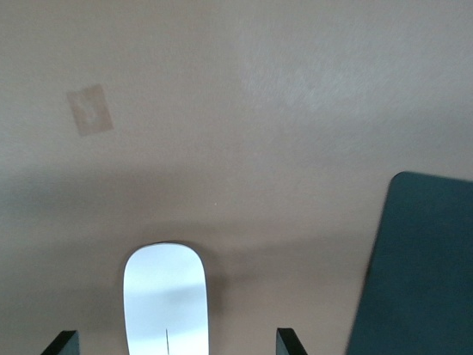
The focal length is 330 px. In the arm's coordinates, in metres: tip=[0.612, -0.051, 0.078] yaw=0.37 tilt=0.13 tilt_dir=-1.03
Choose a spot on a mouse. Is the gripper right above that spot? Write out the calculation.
Mouse: at (165, 314)
Spot straight below the gripper: (183, 278)
Gap right in the picture ≈ -0.013 m
Gap up in the picture ≈ -0.025 m
Picture right, in the arm's axes = (cos(yaw), sin(yaw)) = (cos(0.37), sin(0.37)) = (0.932, 0.362)
Picture up, in the arm's axes = (-sin(yaw), cos(yaw)) = (-0.362, 0.932)
Move = gap right × picture right + gap up × picture up = -0.013 × (0.932, 0.362) + (-0.025) × (-0.362, 0.932) = (-0.003, -0.028) m
Target = tip + move = (0.612, -0.051) + (-0.003, -0.028) = (0.609, -0.079) m
Distance to move = √((-0.003)² + (-0.028)²) = 0.028 m
Lined up (within 0.02 m)? 0.028 ≥ 0.02, so no
